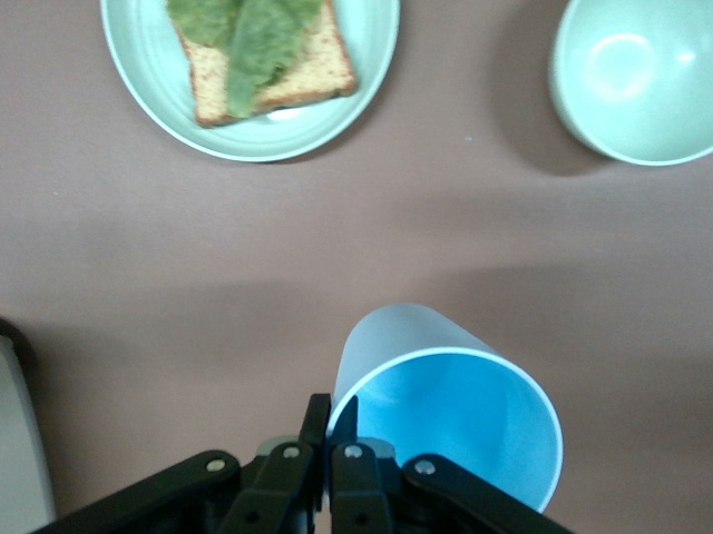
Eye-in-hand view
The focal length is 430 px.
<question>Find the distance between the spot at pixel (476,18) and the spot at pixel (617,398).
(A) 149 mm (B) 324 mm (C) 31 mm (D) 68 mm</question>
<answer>B</answer>
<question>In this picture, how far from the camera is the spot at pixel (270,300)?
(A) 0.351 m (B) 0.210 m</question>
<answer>A</answer>
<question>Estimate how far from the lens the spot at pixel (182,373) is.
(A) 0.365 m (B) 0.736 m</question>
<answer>A</answer>
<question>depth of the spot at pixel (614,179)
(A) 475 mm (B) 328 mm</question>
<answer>B</answer>
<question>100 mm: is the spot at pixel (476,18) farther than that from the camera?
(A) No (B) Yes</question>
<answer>B</answer>
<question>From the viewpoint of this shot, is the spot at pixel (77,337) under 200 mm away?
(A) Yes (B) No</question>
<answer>B</answer>
